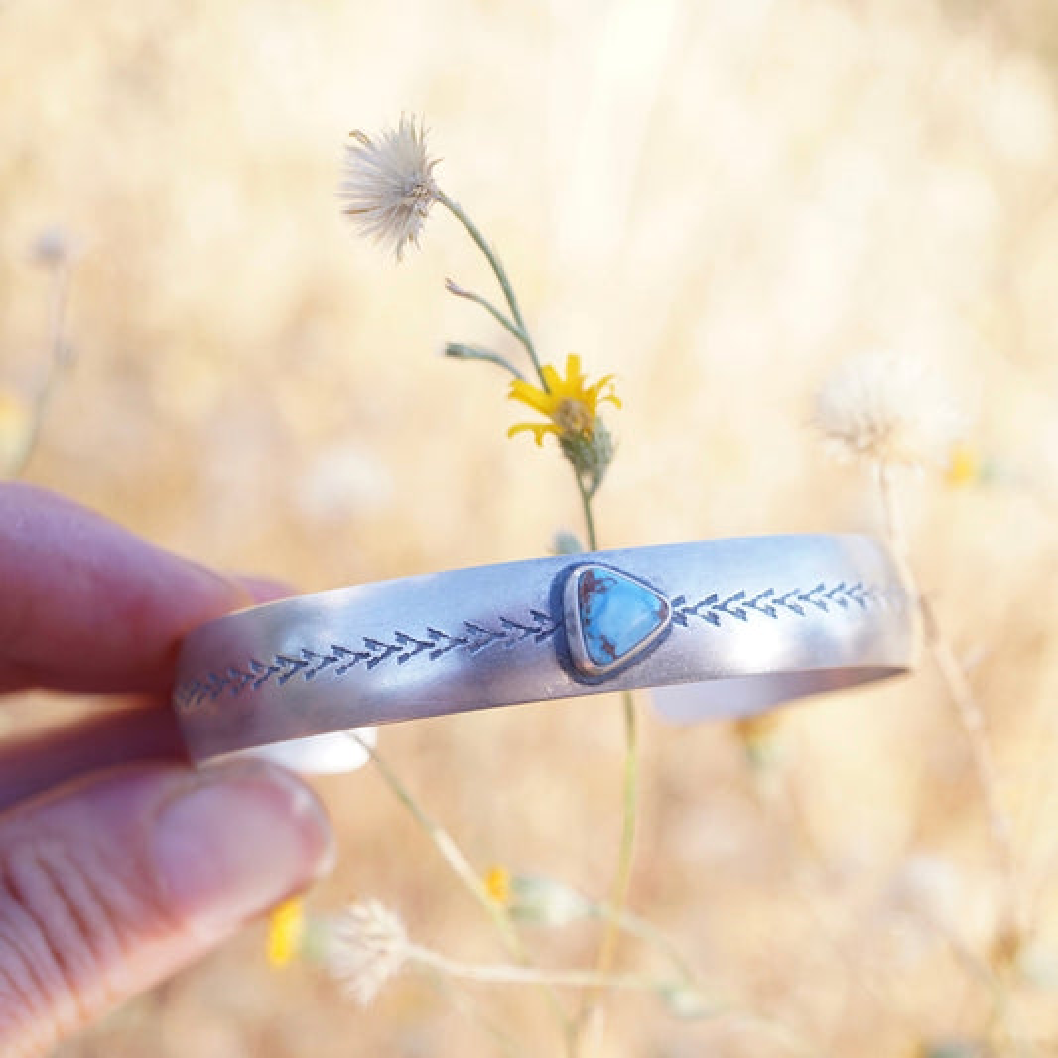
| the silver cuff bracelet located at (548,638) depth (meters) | 0.124 |
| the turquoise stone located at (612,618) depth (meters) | 0.123 |
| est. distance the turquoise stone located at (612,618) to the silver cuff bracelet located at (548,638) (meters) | 0.006 |
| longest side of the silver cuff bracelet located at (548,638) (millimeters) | 62 |
